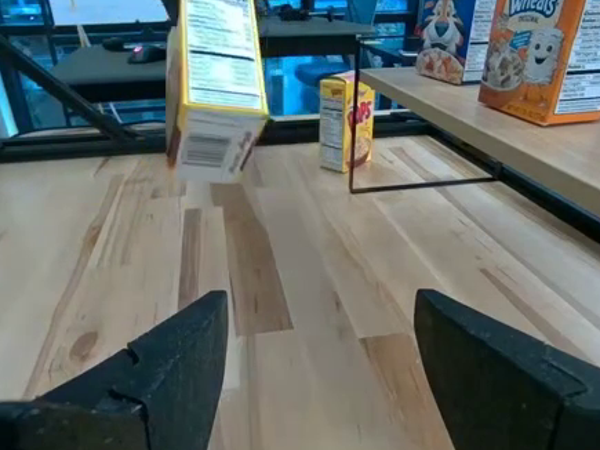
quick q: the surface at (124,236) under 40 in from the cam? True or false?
True

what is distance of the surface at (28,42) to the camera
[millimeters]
Roughly 3177 mm

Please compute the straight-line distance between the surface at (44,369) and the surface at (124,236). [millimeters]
Roughly 188 mm

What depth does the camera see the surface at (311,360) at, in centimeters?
Roughly 30.9 cm

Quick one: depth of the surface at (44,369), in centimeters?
Roughly 29.8 cm

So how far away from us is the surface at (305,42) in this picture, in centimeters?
Roughly 108.1 cm

